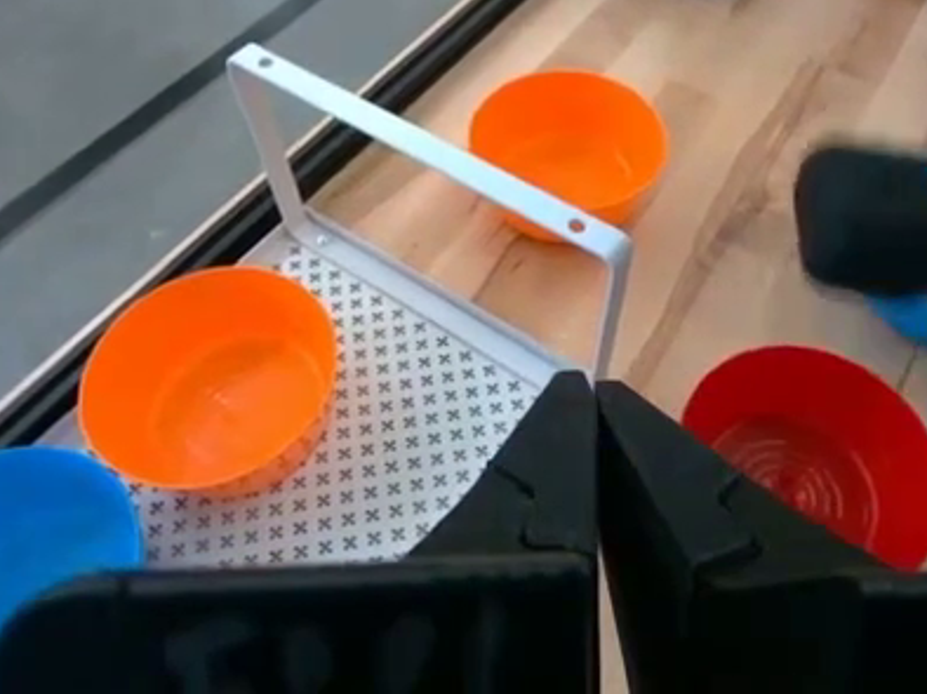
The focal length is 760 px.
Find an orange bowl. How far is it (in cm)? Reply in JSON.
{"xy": [208, 377], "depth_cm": 40.1}
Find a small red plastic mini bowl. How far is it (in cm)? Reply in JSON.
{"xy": [798, 415], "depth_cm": 39.0}
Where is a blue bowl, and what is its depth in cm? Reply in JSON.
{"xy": [19, 521], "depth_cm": 34.7}
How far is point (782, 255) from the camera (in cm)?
46.3
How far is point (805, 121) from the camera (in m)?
0.532
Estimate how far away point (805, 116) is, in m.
0.534
